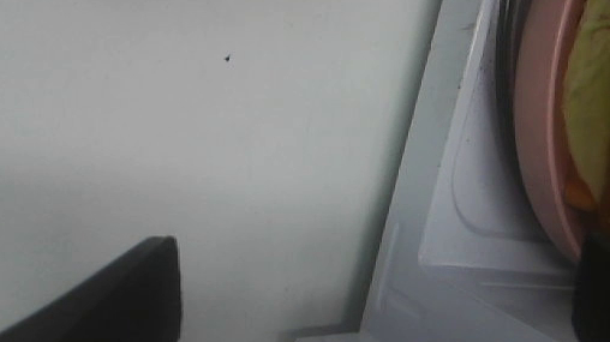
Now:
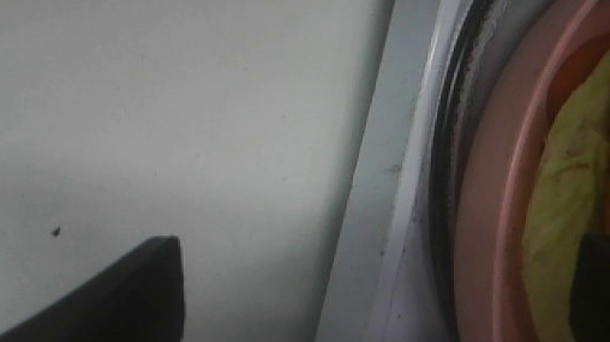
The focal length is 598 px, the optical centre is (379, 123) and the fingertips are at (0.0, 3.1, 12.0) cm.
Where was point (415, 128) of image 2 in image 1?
out of view
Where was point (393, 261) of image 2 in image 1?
[466, 94]
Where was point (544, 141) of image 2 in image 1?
[583, 7]
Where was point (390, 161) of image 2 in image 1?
[465, 22]
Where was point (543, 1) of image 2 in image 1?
out of view
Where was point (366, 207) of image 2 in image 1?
[444, 59]
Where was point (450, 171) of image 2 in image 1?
[512, 30]
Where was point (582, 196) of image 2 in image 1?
out of view
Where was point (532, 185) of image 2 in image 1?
[573, 41]
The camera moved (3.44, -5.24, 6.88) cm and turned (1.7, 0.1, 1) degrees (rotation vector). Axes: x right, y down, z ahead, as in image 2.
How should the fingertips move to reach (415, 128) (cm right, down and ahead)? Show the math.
Match in image 1: out of view, so can't triangulate
Depth ~ 20.3 cm
Right of the camera = (x - centre x) * depth / focal length = (415 - 379) * 20.3 / 598 = 1.2 cm
Down from the camera = (y - centre y) * depth / focal length = (128 - 123) * 20.3 / 598 = 0.2 cm
From the fingertips = (right, down, depth) - fingertips = (1.2, 0.2, 20.3) - (0.0, 3.1, 12.0) = (1.2, -2.9, 8.3) cm
Between the fingers? no
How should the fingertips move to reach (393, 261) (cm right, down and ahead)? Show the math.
Match in image 1: (466, 94)
Lens distortion: small
Corrected for the turn = (466, 94) rotated by (-1.7, -0.1, -1) degrees = (464, 110)
Disparity in y = 110 - 261 = -151 px
Pixels from centre = 110 - 123 = -13 px
Depth = (focal length * move down - pixels from centre * move ahead) / disparity = (598 * (-5.24) - (-13) * 6.88) / (-151) = (-3133.52 - (-89.44)) / (-151) = -3044.08 / (-151) = 20.2 cm
Right of the camera = (x - centre x) * depth / focal length = (393 - 379) * 20.2 / 598 = 0.5 cm
Down from the camera = (y - centre y) * depth / focal length = (261 - 123) * 20.2 / 598 = 4.7 cm
From the fingertips = (right, down, depth) - fingertips = (0.5, 4.7, 20.2) - (0.0, 3.1, 12.0) = (0.5, 1.6, 8.2) cm
Between the fingers? no
